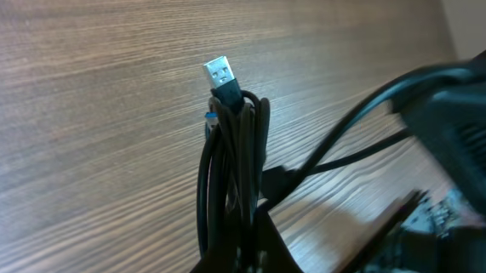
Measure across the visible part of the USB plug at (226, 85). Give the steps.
True span ~ 1.2 cm
Opposite edges: (212, 92), (236, 81)
Apparent span = sqrt((236 - 212)**2 + (92 - 81)**2) = 26 px
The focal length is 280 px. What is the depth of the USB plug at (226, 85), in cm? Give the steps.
Distance = focal length * true span / apparent span = 280 * 1.2 / 26 = 12.9 cm
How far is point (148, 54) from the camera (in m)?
0.286
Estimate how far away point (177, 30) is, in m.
0.308
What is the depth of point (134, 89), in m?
0.274
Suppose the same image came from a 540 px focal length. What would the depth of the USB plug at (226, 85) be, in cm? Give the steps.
Distance = focal length * true span / apparent span = 540 * 1.2 / 26 = 24.9 cm
